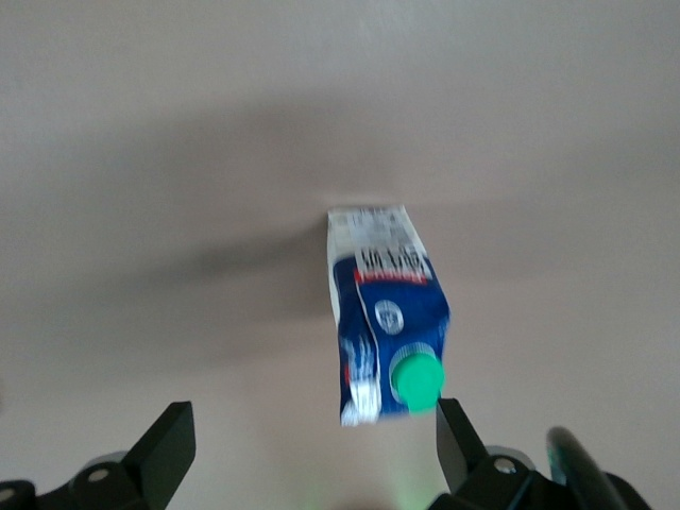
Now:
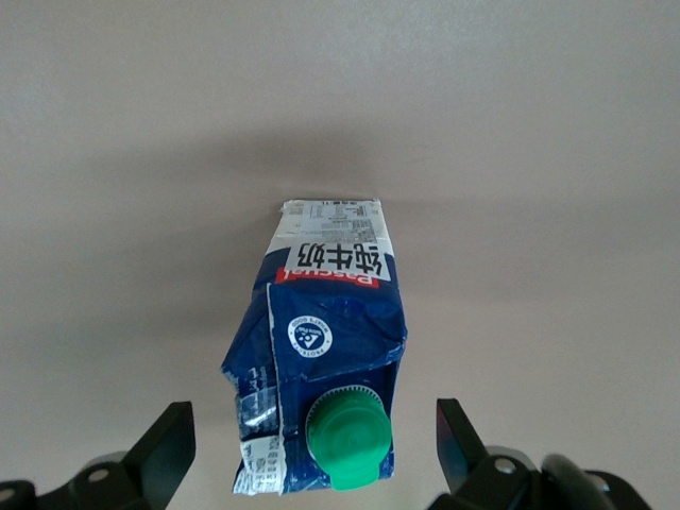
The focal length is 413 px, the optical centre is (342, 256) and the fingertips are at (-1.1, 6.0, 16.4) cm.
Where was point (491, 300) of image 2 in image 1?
[496, 279]
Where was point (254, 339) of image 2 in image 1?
[355, 322]
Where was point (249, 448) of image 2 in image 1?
[357, 392]
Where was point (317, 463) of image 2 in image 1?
[401, 399]
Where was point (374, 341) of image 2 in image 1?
[430, 320]
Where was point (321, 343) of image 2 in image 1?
[397, 323]
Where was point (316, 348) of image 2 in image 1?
[394, 327]
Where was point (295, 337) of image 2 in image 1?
[381, 319]
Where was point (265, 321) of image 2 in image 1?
[359, 309]
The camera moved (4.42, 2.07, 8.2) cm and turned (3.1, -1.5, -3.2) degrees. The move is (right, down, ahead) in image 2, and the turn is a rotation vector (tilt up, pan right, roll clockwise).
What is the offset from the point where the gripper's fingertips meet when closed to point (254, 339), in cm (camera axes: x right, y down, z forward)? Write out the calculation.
Same point in image 1: (355, 322)
Lens distortion: small
Corrected for the turn = (355, 322) rotated by (-3.1, 1.5, 3.2) degrees = (362, 346)
Shift in x = 362 - 254 = 108 px
Pixels from centre = 362 - 342 = 20 px
Depth = (focal length * move right - pixels from centre * move ahead) / shift = (413 * 4.42 - 20 * 8.2) / 108 = (1825.46 - 164) / 108 = 1661.46 / 108 = 15.4 cm
Right of the camera = (x - centre x) * depth / focal length = (254 - 342) * 15.4 / 413 = -3.3 cm
Down from the camera = (y - centre y) * depth / focal length = (339 - 256) * 15.4 / 413 = 3.1 cm
From the fingertips = (right, down, depth) - fingertips = (-3.3, 3.1, 15.4) - (-1.1, 6.0, 16.4) = (-2.2, -2.9, -1.0) cm
If I closed now, would that point be between the fingertips? no
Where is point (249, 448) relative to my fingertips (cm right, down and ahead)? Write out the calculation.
Same point in image 1: (357, 392)
Lens distortion: small
Corrected for the turn = (357, 392) rotated by (-3.1, 1.5, 3.2) degrees = (360, 418)
Shift in x = 360 - 249 = 111 px
Pixels from centre = 360 - 342 = 18 px
Depth = (focal length * move right - pixels from centre * move ahead) / shift = (413 * 4.42 - 18 * 8.2) / 111 = (1825.46 - 147.6) / 111 = 1677.86 / 111 = 15.1 cm
Right of the camera = (x - centre x) * depth / focal length = (249 - 342) * 15.1 / 413 = -3.4 cm
Down from the camera = (y - centre y) * depth / focal length = (448 - 256) * 15.1 / 413 = 7.0 cm
From the fingertips = (right, down, depth) - fingertips = (-3.4, 7.0, 15.1) - (-1.1, 6.0, 16.4) = (-2.3, 1.0, -1.3) cm
If I closed now, would that point be between the fingertips? maybe
